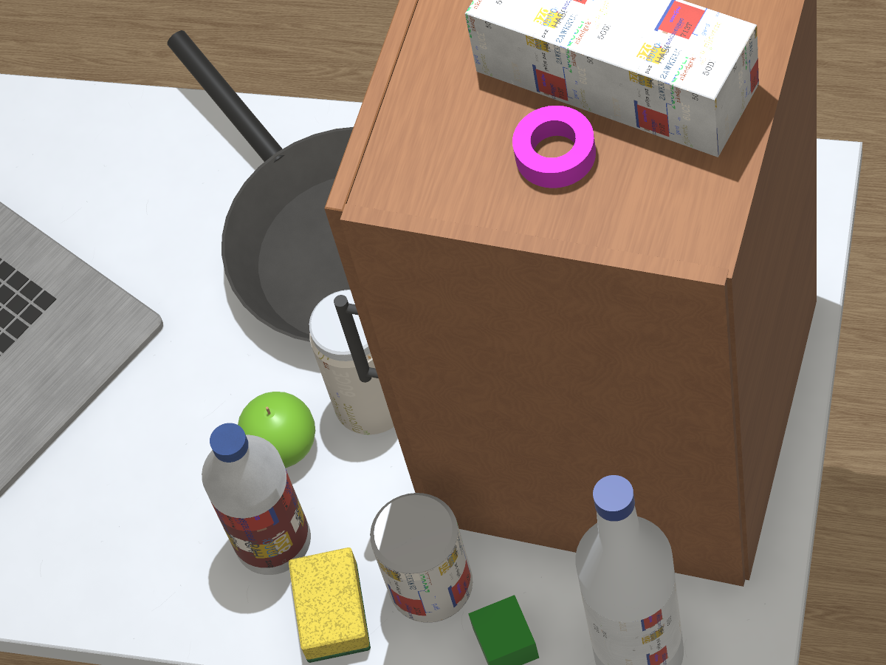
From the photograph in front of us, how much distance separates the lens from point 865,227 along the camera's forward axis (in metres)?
3.106

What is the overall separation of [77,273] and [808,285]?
27.41 inches

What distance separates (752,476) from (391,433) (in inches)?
14.77

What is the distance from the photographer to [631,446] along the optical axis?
6.204 feet

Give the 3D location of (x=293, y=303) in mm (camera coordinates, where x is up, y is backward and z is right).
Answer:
(27, -2264, -140)

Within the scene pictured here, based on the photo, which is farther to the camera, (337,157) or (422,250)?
(337,157)

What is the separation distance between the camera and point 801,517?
2.088 m

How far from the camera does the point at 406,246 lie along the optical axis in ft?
5.628

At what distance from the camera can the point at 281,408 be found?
7.019ft

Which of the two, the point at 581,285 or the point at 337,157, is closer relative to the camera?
the point at 581,285

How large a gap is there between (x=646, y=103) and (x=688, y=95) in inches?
1.69

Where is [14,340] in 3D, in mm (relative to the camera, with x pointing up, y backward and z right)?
(-8, -2273, -404)

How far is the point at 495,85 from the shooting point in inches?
68.91

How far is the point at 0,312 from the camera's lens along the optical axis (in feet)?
7.518

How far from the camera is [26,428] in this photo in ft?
7.297

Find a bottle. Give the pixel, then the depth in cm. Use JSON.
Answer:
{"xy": [255, 500], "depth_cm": 201.2}

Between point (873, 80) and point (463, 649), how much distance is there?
1.415 meters
